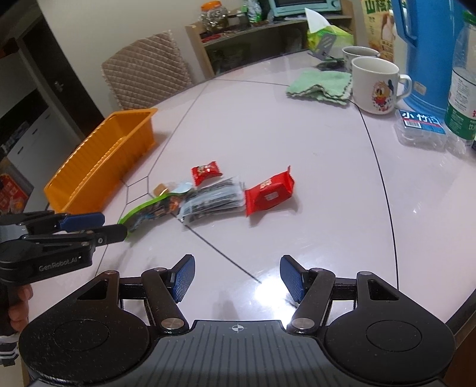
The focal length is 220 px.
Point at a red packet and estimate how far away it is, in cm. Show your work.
Position in the image: (273, 191)
Opposite edges: (246, 206), (293, 179)
Apparent size = √((293 − 246)² + (206 − 179)²) = 54 px
Actual size ≈ 6.0 cm
Depth = focal length × actual size / apparent size = 220 × 6.0 / 54 = 24.4 cm
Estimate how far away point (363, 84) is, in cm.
27.5
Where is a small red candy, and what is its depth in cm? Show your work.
Position in the image: (202, 172)
Opposite edges: (193, 177), (217, 167)
Apparent size = √((217 − 193)² + (177 − 167)²) = 26 px
Actual size ≈ 3.8 cm
Depth = focal length × actual size / apparent size = 220 × 3.8 / 26 = 32.2 cm
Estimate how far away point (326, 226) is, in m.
0.227
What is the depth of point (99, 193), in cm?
35.5
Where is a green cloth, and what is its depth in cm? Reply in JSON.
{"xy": [331, 86], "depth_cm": 34.6}
